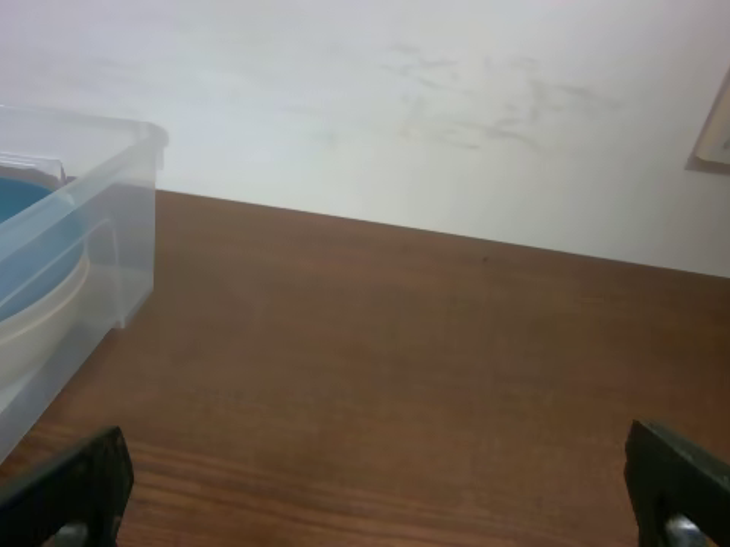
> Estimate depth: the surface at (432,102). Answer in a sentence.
The z-distance from the camera to the surface at (432,102) is 551 mm.
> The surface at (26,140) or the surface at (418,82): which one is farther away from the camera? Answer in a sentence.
Between the surface at (26,140) and the surface at (418,82), the one lying at greater depth is the surface at (418,82).
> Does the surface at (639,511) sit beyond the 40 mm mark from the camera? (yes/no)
yes
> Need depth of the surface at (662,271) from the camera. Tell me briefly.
The surface at (662,271) sits 619 mm from the camera.
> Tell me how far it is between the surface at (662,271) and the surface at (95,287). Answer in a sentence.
distance from the surface at (662,271) to the surface at (95,287) is roughly 628 mm
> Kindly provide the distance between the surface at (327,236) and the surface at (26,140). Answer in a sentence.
The real-world distance between the surface at (327,236) and the surface at (26,140) is approximately 298 mm.
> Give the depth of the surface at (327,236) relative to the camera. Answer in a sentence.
The z-distance from the camera to the surface at (327,236) is 573 mm.
